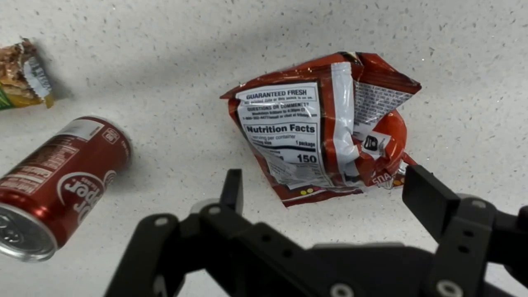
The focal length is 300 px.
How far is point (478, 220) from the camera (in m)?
0.108
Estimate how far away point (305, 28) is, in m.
0.203
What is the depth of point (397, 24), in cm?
19.5
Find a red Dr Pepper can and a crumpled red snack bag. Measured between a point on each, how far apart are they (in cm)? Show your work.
Red Dr Pepper can: pixel (69, 173), depth ~ 20.5 cm
Crumpled red snack bag: pixel (297, 135), depth ~ 18.9 cm
Offset across the image ~ 15.4 cm
Depth offset = 20.5 - 18.9 = 1.6 cm
Total distance = sqrt(offset across the image**2 + depth offset**2) = sqrt(15.4**2 + 1.6**2) = 15.5 cm
